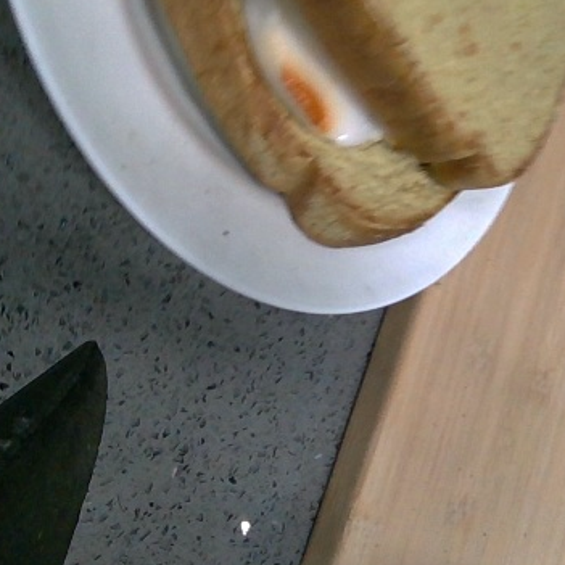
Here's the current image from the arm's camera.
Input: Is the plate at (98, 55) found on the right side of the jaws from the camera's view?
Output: No.
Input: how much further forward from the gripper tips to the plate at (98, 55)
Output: It's 63 millimetres.
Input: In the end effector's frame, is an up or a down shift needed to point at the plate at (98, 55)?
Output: Move the gripper up.
